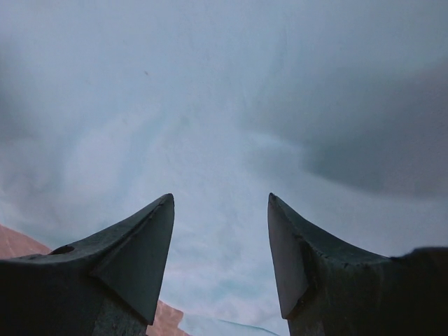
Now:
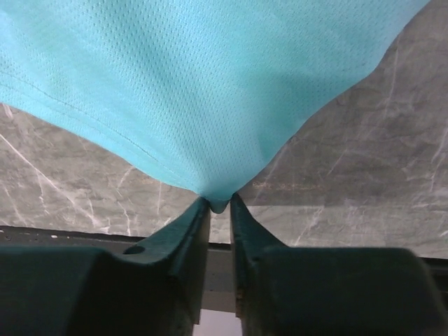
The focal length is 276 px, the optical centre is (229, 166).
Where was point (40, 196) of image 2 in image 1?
out of view
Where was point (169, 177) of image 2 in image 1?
out of view
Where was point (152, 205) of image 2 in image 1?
out of view
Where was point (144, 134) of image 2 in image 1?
out of view
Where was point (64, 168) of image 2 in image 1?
out of view
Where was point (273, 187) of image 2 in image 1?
out of view
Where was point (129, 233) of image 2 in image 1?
out of view
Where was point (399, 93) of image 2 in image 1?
out of view
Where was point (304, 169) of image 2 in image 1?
out of view
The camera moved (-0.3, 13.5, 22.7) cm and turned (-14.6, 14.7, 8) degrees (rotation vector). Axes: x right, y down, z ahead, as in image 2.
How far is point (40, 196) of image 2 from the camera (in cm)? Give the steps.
In image 1: out of view, so can't triangulate
Depth by eye ≈ 18.1 cm
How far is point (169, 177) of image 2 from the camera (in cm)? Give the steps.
In image 1: out of view, so can't triangulate
Depth by eye ≈ 14.1 cm
